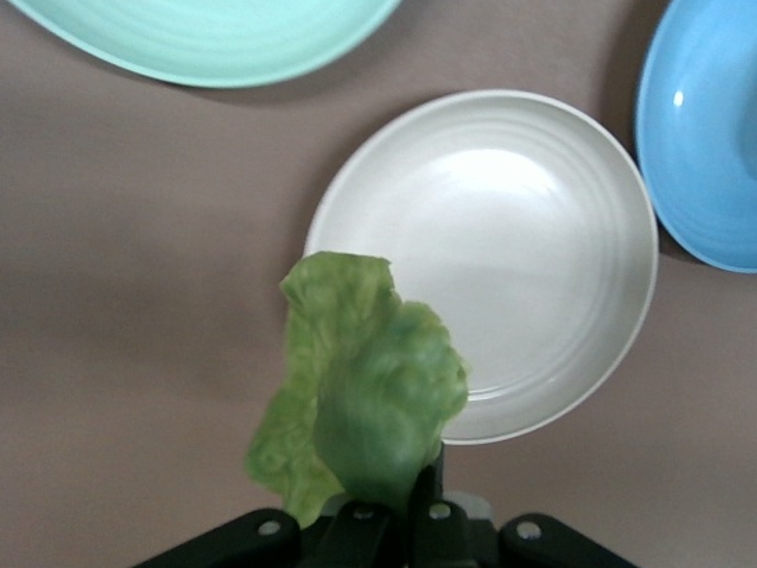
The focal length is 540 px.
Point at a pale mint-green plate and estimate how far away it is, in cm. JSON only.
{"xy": [211, 14], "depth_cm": 23.1}
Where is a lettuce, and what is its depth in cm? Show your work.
Pixel: (368, 395)
Edge pixels: (343, 490), (389, 269)
Apparent size = √((389 - 343)² + (490 - 269)²) = 226 px
True size ≈ 5.6 cm
Depth = focal length × true size / apparent size = 540 × 5.6 / 226 = 13.4 cm
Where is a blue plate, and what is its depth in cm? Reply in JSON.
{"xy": [753, 3], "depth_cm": 29.2}
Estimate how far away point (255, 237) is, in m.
0.273
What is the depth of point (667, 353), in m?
0.361
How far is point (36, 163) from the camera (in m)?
0.240
